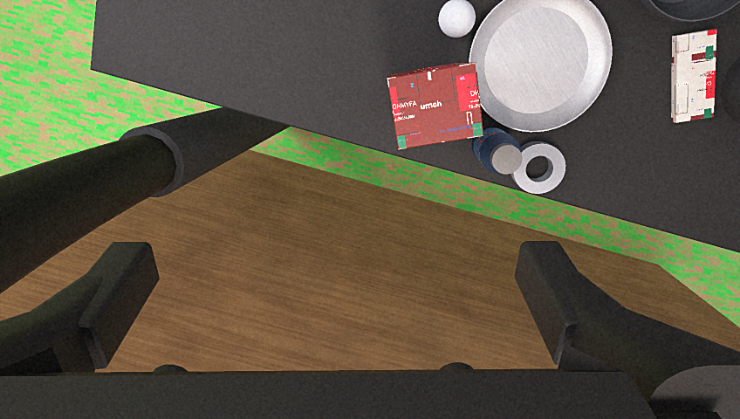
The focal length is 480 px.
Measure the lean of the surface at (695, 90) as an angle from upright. about 90 deg
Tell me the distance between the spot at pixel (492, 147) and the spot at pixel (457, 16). about 14.5 cm
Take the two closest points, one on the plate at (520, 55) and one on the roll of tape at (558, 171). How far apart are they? about 1.4 cm
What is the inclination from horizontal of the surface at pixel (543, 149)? about 0 deg
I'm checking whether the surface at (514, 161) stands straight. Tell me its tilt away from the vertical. about 90 deg
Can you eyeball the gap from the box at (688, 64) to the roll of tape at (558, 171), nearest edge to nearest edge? about 13.0 cm
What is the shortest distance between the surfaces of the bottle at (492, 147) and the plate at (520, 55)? about 0.6 cm
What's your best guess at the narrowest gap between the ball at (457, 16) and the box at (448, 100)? about 2.7 cm
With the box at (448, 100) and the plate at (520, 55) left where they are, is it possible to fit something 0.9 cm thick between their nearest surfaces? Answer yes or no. yes
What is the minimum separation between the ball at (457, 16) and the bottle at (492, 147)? about 10.8 cm
